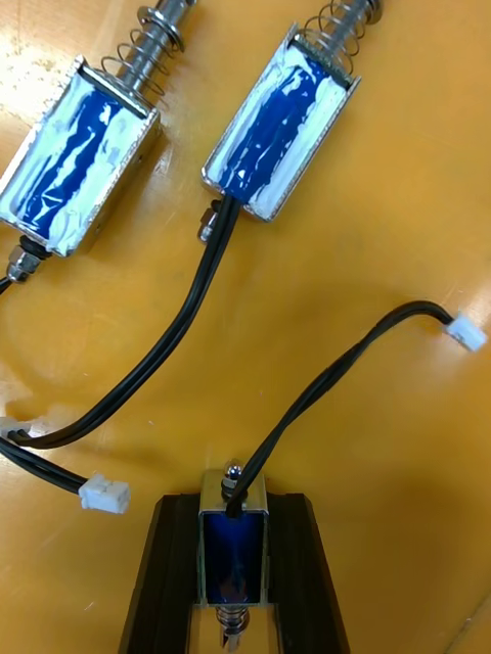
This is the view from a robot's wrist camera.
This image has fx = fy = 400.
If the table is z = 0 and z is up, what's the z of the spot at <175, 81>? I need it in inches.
0.0
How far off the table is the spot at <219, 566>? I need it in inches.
0.7
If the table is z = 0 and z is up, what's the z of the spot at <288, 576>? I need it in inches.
1.1
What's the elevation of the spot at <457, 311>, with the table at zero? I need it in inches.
0.0
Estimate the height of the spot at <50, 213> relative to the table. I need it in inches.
0.6
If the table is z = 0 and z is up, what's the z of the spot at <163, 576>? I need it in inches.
1.1
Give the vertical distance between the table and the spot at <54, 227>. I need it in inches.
0.6
